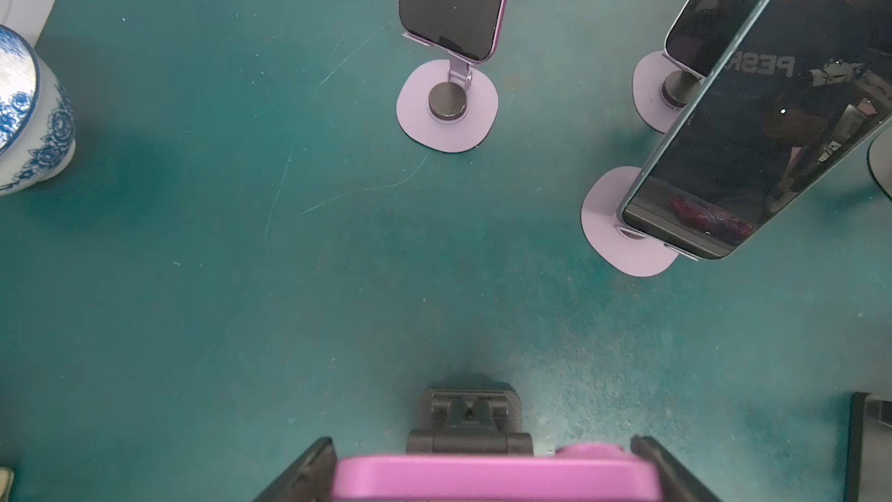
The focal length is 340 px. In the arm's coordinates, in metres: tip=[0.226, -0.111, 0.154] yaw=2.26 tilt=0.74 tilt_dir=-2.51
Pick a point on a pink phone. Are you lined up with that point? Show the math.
Pink phone: at (496, 480)
Spot straight below the gripper: (483, 459)
Offset right in the image ≈ 0.000 m
Offset up in the image ≈ 0.004 m
Image right, in the arm's axes = (cos(yaw), sin(yaw)) = (cos(2.26), sin(2.26)) = (-0.636, 0.772)
Image up, in the arm's axes = (-sin(yaw), cos(yaw)) = (-0.772, -0.636)
Move = offset right × image right + offset up × image up = 0.000 × (-0.636, 0.772) + 0.004 × (-0.772, -0.636) = (-0.003, -0.003) m
Goal = tip + move = (0.226, -0.111) + (-0.003, -0.003) = (0.223, -0.114) m
Distance to move = √((-0.003)² + (-0.003)²) = 0.004 m
Lined up (within 0.02 m)? 0.004 < 0.02, so yes
